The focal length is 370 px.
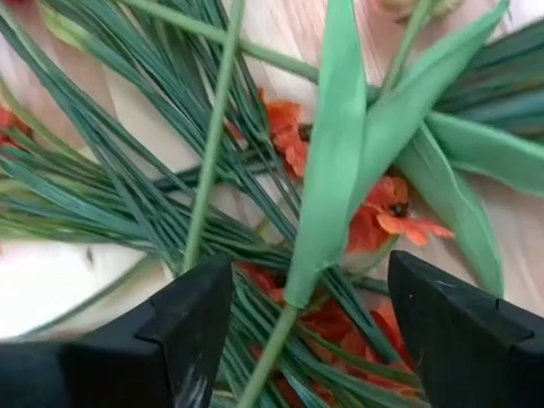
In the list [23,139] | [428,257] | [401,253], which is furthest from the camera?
[23,139]

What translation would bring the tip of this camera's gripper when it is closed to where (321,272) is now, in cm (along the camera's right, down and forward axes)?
(0.5, 0.5, 2.2)

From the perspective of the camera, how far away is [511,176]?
11.8cm

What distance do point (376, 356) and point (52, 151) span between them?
162 millimetres

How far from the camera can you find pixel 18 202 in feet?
0.52

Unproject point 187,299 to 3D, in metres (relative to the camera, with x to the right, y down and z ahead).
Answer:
(-0.017, 0.019, 0.072)

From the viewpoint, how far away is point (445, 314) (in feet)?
0.24

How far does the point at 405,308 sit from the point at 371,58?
0.11 meters

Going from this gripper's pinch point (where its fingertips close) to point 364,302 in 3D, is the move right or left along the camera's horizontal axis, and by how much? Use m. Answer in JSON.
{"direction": "right", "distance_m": 0.023}

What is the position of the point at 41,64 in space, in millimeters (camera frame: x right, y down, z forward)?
(-109, -66, 175)

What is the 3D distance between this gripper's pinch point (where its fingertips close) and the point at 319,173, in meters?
0.03

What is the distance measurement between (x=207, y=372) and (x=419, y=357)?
0.163 feet

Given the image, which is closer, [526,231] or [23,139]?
[526,231]

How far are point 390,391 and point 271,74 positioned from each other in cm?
13.3

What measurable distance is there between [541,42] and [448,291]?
0.10m

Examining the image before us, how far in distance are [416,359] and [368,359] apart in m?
0.04

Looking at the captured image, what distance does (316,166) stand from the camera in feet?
0.38

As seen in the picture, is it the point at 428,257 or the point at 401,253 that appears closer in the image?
the point at 401,253

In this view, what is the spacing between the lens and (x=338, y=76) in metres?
0.12

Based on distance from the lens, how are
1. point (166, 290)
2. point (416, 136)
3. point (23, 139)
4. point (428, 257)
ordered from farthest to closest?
point (23, 139)
point (428, 257)
point (416, 136)
point (166, 290)

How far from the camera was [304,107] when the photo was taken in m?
0.16

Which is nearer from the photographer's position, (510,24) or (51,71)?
(510,24)

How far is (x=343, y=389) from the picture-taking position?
4.71 inches

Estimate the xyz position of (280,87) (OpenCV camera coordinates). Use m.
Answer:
(0.004, -0.051, 0.161)

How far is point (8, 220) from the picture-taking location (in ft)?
0.53

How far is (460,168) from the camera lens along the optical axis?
125mm

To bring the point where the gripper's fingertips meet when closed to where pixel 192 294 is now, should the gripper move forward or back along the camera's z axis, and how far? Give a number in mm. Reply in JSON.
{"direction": "back", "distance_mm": 34}
